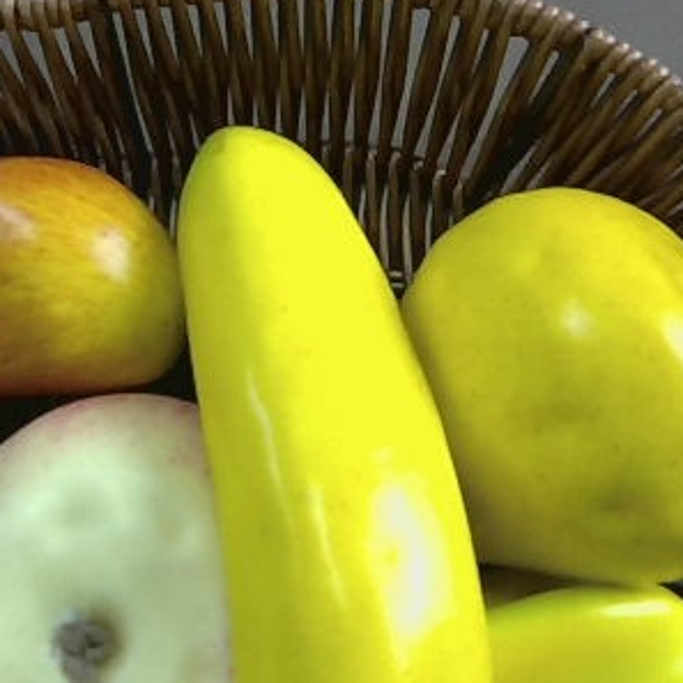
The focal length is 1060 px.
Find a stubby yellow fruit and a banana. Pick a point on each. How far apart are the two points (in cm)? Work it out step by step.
Stubby yellow fruit: at (622, 405), depth: about 18.1 cm
Banana: at (359, 642), depth: about 16.2 cm
Gap across the image: about 5.7 cm
Depth gap = 18.1 - 16.2 = 1.9 cm
Straight-line distance = sqrt(gap across the image^2 + depth gap^2) = sqrt(5.7^2 + 1.9^2) = 6.0 cm
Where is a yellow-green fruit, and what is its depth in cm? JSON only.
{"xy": [596, 661], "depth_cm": 19.1}
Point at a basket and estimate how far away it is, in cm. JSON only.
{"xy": [442, 90], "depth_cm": 24.7}
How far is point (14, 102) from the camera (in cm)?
25.9
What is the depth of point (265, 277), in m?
0.199
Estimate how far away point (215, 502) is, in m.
0.189
